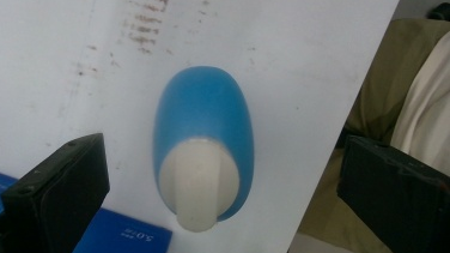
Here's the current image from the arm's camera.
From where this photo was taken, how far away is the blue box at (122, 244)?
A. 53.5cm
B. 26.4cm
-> B. 26.4cm
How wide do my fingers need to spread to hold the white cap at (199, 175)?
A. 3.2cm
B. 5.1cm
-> A. 3.2cm
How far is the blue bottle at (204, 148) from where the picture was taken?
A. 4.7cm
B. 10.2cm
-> B. 10.2cm
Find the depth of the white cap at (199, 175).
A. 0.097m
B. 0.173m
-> A. 0.097m
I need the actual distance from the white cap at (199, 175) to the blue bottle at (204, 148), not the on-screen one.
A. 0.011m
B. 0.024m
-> A. 0.011m
